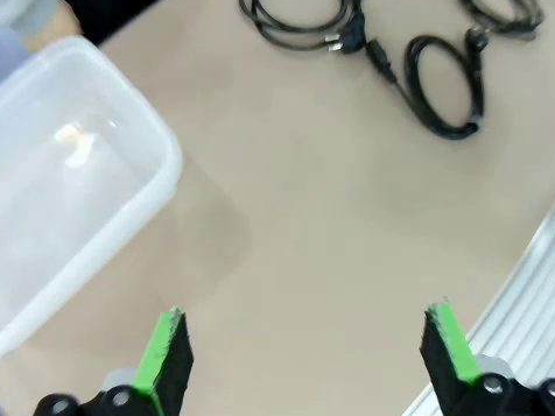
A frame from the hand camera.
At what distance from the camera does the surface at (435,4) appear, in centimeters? 56 centimeters
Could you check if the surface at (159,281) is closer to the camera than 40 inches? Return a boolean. True
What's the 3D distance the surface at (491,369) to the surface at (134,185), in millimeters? 437 millimeters
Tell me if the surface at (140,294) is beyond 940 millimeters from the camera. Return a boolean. False
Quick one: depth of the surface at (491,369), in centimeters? 10 centimeters
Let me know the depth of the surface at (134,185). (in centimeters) 47 centimeters
